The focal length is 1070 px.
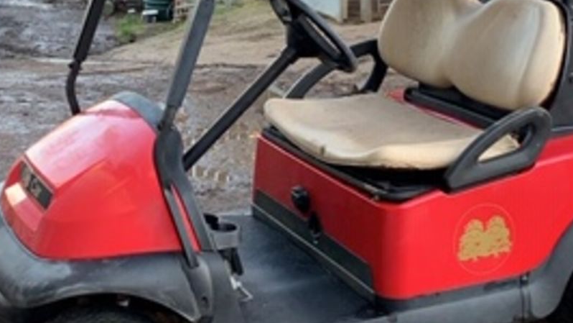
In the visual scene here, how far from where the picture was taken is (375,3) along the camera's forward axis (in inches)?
404

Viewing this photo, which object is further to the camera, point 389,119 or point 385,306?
point 389,119

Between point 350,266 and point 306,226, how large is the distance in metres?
0.30

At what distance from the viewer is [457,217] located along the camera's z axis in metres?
2.91

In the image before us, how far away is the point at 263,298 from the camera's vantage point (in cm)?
305

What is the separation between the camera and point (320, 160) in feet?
10.3

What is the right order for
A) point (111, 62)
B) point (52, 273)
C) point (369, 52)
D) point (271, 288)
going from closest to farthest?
point (52, 273)
point (271, 288)
point (369, 52)
point (111, 62)

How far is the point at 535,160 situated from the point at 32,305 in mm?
1414

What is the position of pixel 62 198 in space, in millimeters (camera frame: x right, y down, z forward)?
(-555, 92, 2695)

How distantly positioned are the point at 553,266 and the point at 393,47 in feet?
3.42

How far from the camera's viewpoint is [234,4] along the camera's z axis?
11610 millimetres

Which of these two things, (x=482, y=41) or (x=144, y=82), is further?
(x=144, y=82)

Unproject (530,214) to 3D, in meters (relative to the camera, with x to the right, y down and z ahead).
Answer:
(0.70, 0.15, 3.03)

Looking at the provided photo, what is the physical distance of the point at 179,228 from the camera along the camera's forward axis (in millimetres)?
2701

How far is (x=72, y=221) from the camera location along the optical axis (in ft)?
8.72

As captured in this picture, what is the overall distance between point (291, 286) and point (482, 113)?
83cm

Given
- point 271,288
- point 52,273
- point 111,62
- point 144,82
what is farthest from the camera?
point 111,62

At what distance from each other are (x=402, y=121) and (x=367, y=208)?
1.92 ft

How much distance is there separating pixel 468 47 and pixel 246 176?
85.9 inches

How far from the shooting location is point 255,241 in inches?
136

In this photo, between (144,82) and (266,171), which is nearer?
(266,171)

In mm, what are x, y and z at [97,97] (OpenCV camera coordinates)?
(-1274, -433, 7276)

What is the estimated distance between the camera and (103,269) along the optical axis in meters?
2.63
